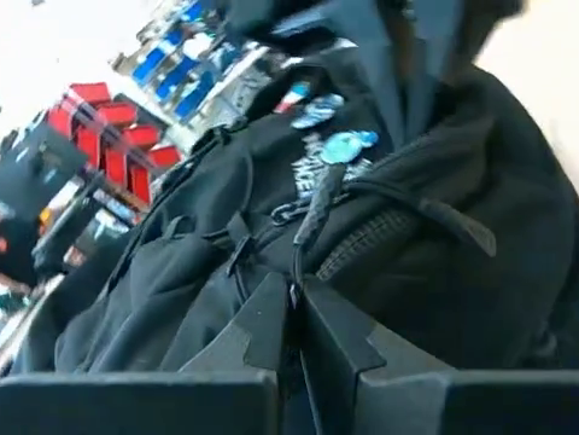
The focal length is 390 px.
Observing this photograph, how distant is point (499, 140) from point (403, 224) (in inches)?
3.23

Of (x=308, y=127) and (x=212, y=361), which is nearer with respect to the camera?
(x=212, y=361)

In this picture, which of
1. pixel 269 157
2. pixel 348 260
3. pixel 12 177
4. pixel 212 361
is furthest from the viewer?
pixel 12 177

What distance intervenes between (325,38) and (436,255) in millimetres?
149

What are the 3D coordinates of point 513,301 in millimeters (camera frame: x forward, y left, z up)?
(169, -92, -35)

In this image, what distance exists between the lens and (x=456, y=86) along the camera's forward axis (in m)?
0.189

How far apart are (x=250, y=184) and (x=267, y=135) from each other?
0.039 meters

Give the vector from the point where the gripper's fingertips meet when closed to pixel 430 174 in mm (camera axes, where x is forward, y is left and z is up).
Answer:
(59, -58, 38)

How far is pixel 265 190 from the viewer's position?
23.5 cm

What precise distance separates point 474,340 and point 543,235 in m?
0.061

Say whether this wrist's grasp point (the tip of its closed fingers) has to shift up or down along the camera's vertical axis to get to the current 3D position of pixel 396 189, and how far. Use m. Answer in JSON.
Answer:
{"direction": "up", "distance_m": 0.031}

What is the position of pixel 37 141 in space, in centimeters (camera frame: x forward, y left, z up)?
(278.9, 190.5, 57.2)

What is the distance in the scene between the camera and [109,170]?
3006mm

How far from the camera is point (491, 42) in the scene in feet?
1.316

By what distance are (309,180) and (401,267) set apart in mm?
83

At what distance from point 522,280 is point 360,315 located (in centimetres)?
12.7

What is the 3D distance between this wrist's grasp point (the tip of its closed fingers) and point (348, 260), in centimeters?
4.4

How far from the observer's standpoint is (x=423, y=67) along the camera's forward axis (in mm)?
177

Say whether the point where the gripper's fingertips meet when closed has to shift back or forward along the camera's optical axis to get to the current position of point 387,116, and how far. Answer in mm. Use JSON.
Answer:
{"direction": "forward", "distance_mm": 82}

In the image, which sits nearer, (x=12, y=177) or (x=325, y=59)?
(x=325, y=59)

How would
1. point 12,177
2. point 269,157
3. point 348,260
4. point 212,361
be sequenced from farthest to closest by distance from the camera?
point 12,177 > point 269,157 > point 348,260 > point 212,361

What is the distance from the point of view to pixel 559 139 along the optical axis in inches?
10.59

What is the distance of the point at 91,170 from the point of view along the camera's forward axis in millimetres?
2940

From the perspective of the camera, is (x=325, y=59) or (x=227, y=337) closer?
(x=227, y=337)

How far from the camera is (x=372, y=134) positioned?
0.709 feet

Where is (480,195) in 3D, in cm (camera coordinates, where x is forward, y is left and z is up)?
(18.3, -8.5, 1.0)

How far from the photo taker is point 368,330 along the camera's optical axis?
7.3 centimetres
